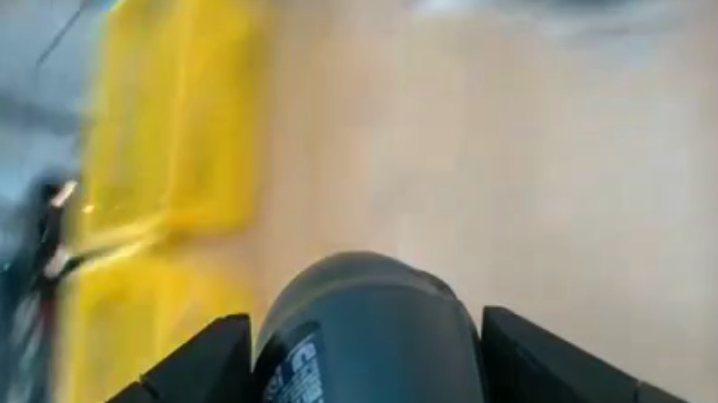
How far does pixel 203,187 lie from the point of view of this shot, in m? It's roughly 0.280 metres from the lens.
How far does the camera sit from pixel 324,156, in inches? It's about 9.8 inches away.
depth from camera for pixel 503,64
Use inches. Roughly 7.5 inches from the viewpoint.
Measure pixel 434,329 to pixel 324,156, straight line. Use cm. Looks like 16.5 centimetres.
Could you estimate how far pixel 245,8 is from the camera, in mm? Estimated at 317 millimetres.
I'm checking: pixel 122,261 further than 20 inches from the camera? No.
